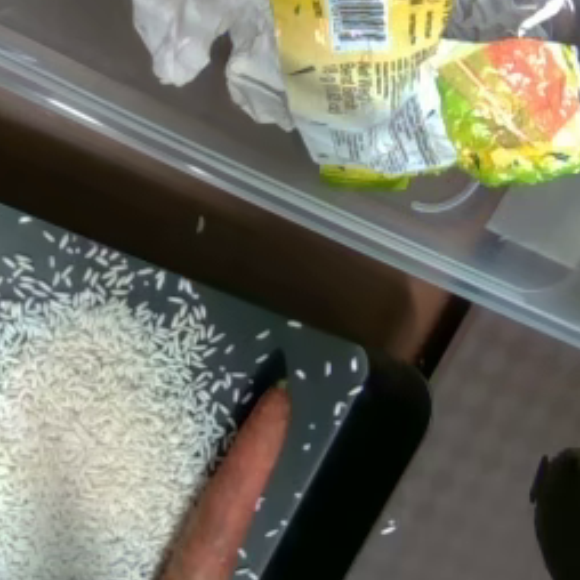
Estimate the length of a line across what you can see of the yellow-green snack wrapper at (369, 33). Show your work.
True span ≈ 5.0 cm
Edges: (280, 48), (446, 21)
Span in pixels = √((446 − 280)² + (48 − 21)²) = 168 px
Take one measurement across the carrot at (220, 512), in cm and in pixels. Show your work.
True span ≈ 2.3 cm
Edges: (198, 504), (249, 524)
Span in pixels = √((249 − 198)² + (524 − 504)²) = 55 px
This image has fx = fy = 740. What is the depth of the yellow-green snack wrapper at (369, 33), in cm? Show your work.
Depth = focal length × true span / span in pixels = 740 × 5.0 / 168 = 22.0 cm
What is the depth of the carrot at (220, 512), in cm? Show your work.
Depth = focal length × true span / span in pixels = 740 × 2.3 / 55 = 30.9 cm
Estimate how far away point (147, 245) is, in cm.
29.8
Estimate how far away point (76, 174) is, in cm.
28.7
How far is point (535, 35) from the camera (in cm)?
25.9
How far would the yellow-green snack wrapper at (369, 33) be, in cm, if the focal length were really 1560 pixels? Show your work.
Depth = focal length × true span / span in pixels = 1560 × 5.0 / 168 = 46.4 cm
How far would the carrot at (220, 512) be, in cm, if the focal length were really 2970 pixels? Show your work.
Depth = focal length × true span / span in pixels = 2970 × 2.3 / 55 = 124.2 cm
